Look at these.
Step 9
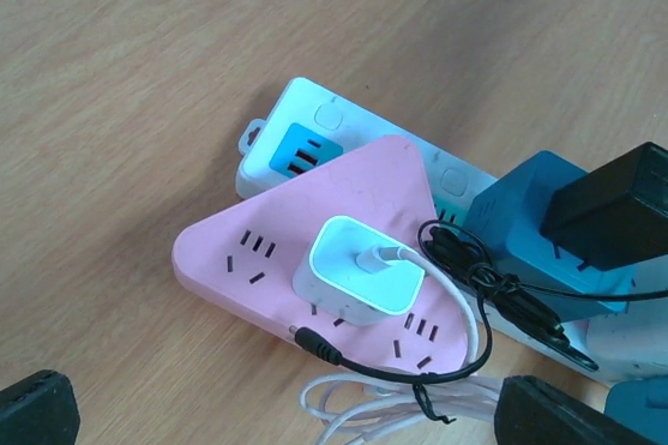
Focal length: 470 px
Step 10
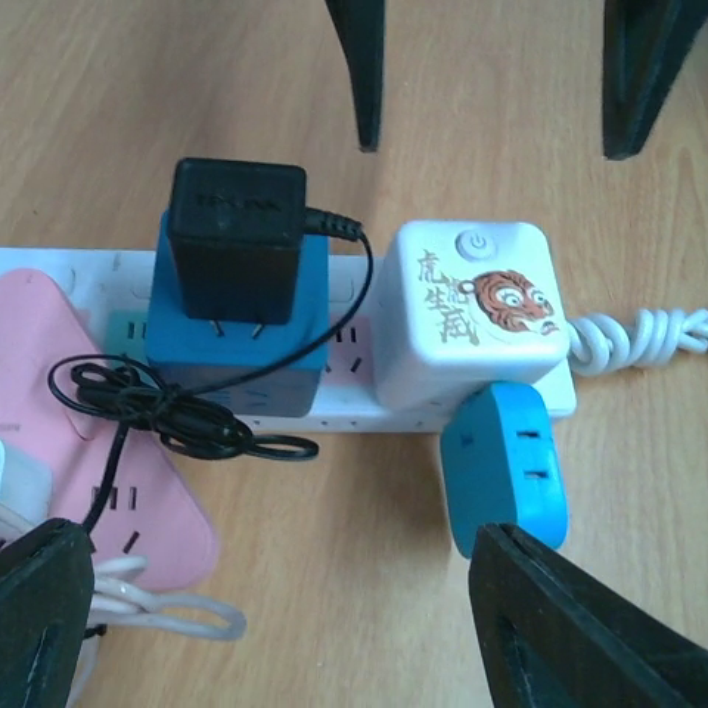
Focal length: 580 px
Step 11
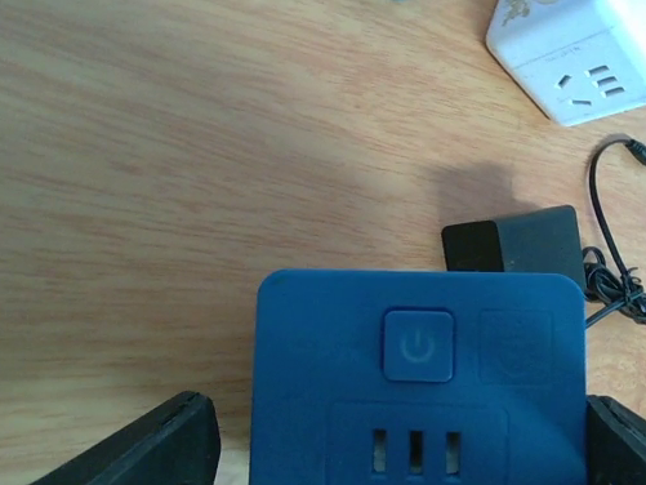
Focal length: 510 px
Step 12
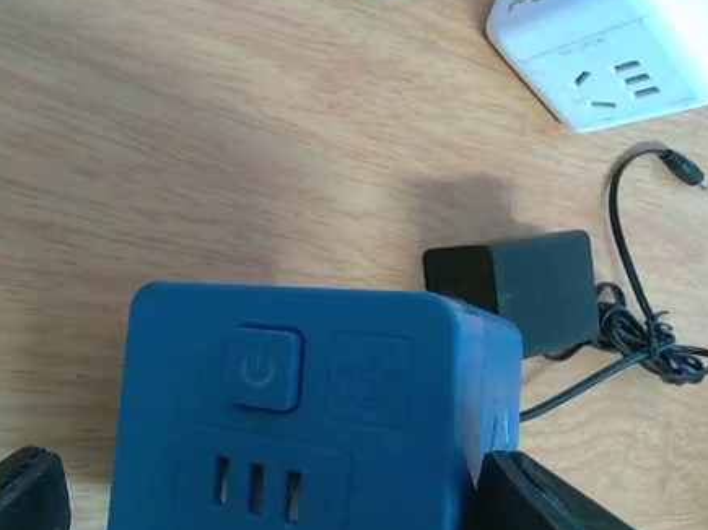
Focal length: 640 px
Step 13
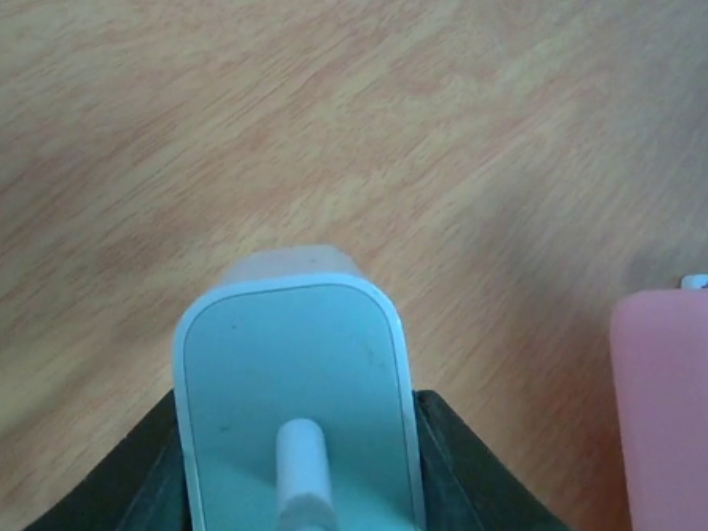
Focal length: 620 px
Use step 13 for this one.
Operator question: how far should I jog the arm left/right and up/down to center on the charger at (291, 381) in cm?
0.2 centimeters to the left; 2.1 centimeters up
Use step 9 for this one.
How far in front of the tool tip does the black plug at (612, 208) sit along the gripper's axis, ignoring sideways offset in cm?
8.7 centimeters
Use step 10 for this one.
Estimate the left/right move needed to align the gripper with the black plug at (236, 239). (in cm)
1.2 centimeters to the left
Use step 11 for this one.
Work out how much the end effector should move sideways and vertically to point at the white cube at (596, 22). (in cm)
6.7 centimeters to the right; 6.5 centimeters up
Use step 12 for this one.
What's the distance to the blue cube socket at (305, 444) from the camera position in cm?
8.6 centimeters
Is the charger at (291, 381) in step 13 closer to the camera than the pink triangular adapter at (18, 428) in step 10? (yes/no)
yes
